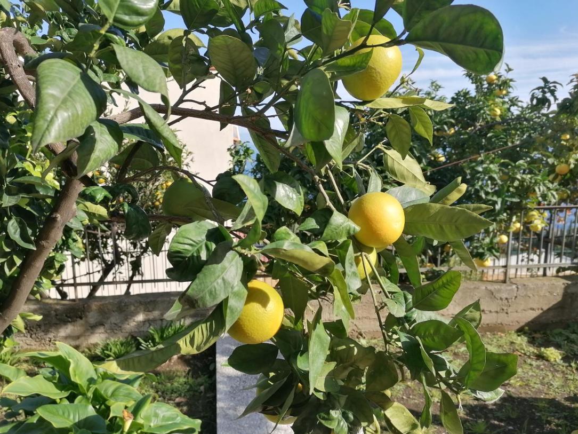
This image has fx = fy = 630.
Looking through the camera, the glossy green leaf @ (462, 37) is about 26.1 inches away.
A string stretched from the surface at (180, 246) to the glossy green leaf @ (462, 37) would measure 14.5 inches.
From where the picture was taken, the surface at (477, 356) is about 30.7 inches away.
